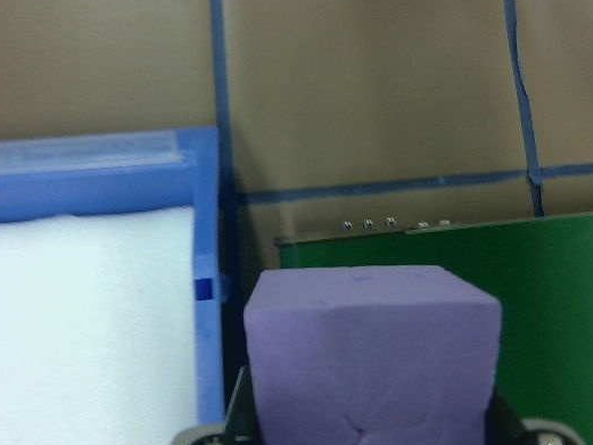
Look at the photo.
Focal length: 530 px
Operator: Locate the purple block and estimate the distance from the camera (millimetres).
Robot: x=371, y=361, 148 mm
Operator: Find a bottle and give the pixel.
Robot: No bottle in view, so I can't say.
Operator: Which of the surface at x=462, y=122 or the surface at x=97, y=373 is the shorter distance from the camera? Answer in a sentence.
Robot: When the surface at x=462, y=122 and the surface at x=97, y=373 are compared by distance to the camera, the closer is the surface at x=97, y=373.
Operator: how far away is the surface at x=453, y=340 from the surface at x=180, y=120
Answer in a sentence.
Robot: The Euclidean distance from the surface at x=180, y=120 to the surface at x=453, y=340 measures 308 mm.
